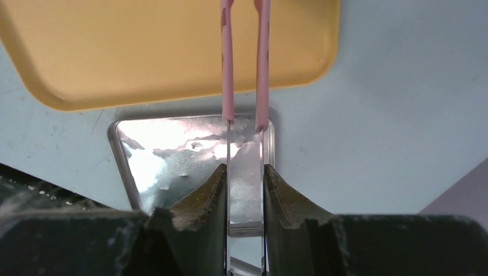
left shift needed to align gripper with the yellow tray at (104, 53)?
=> Yes
How far ahead of the fingertips is the yellow tray at (104, 53), measured along the gripper's pointing direction?
=> 13.6 cm
